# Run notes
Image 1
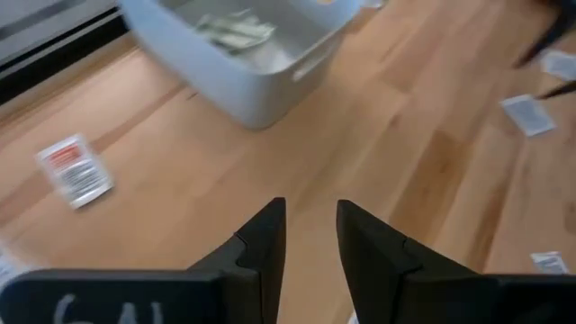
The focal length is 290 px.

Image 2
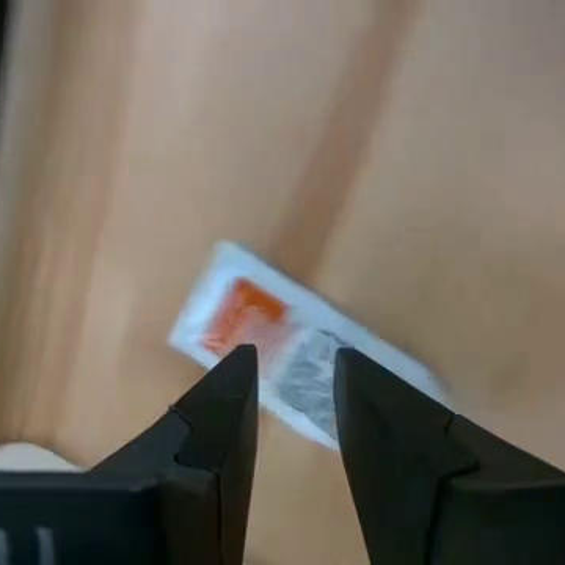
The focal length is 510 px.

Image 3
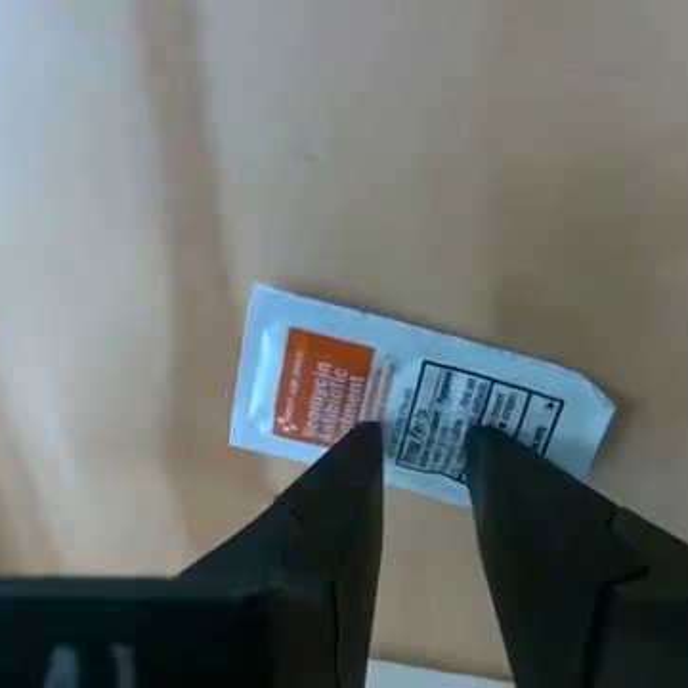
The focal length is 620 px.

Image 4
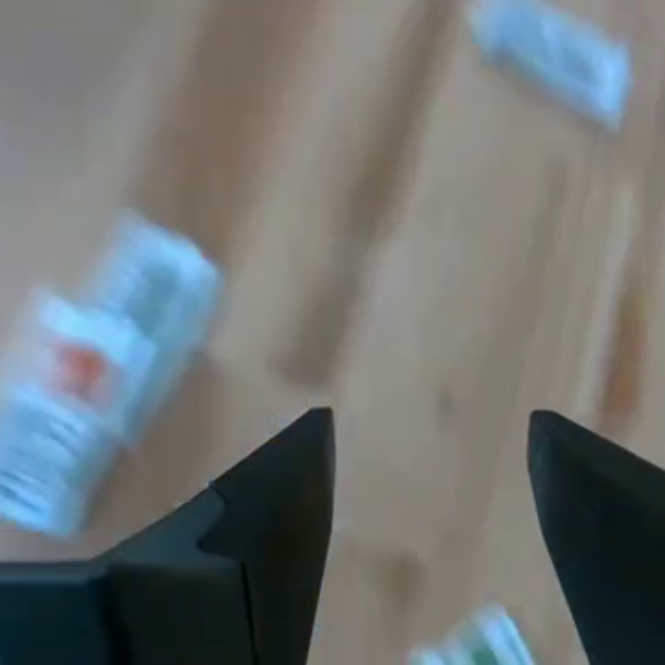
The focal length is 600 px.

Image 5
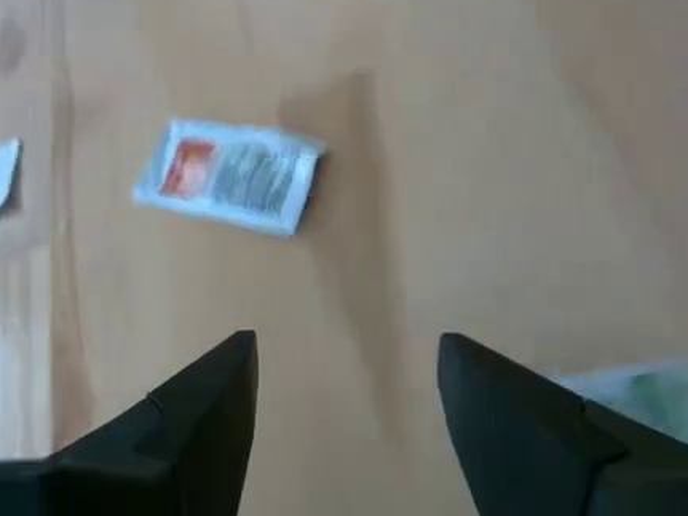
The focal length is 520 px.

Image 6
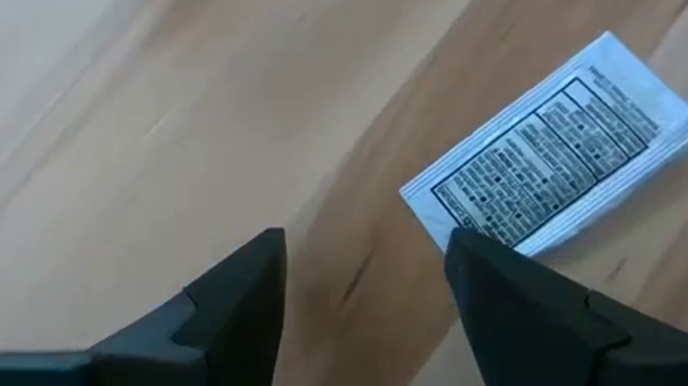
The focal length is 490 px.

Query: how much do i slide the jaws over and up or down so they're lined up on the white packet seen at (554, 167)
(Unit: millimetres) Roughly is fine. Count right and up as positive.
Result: (38, 21)
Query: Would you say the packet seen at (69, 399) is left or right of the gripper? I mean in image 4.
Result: left
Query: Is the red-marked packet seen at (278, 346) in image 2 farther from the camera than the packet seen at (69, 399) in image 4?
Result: nope
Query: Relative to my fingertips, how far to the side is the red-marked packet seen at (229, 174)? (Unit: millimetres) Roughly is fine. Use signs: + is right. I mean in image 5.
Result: -36
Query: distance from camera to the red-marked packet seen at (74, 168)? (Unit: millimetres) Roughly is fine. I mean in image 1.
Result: 228
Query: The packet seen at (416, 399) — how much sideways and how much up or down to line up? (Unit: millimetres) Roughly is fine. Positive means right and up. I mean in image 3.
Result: (-5, 13)
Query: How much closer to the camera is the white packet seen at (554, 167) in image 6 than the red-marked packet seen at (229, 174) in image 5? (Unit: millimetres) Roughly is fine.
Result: 62
